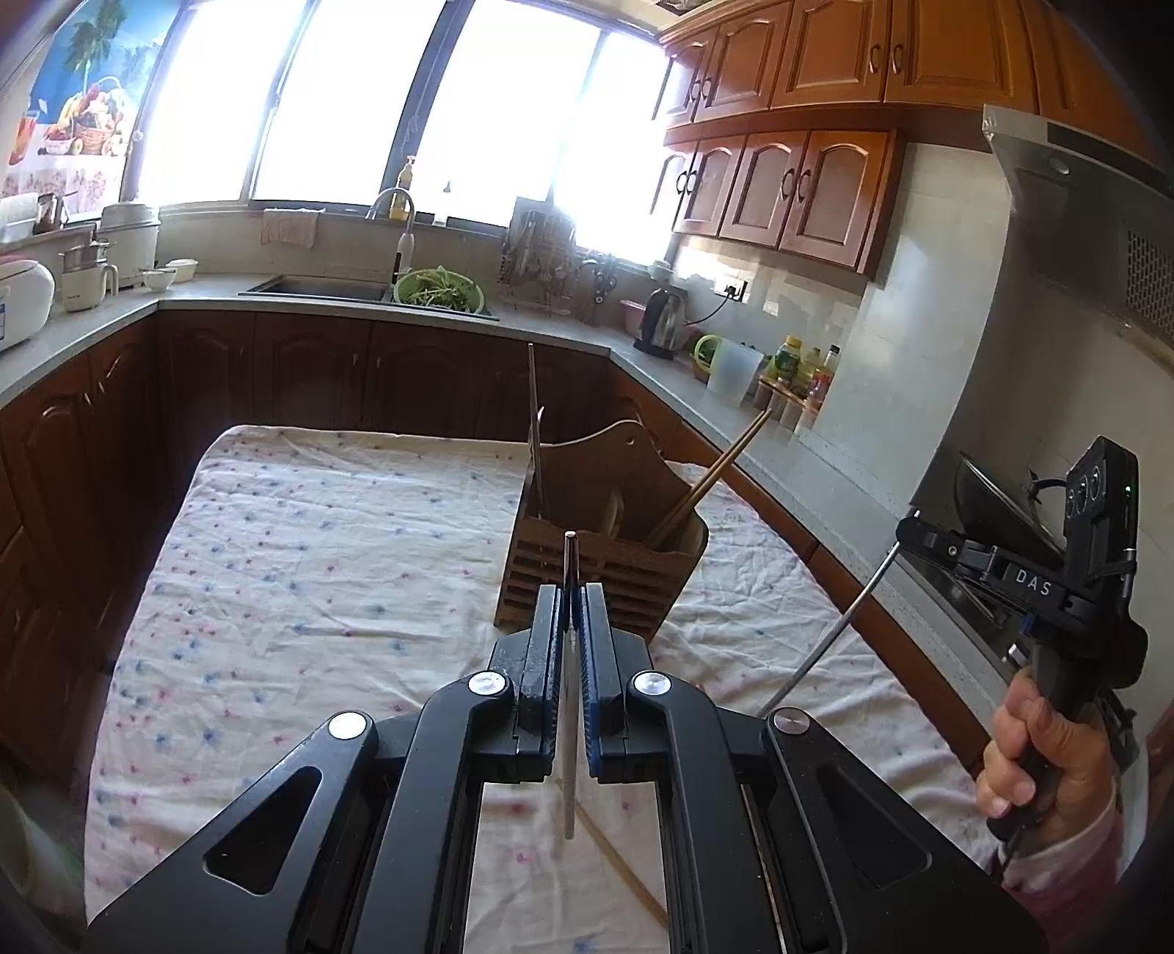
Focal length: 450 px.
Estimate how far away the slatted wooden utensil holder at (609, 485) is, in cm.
34.6
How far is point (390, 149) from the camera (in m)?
1.383
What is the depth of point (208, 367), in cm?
98.3
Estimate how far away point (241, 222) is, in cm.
118.4
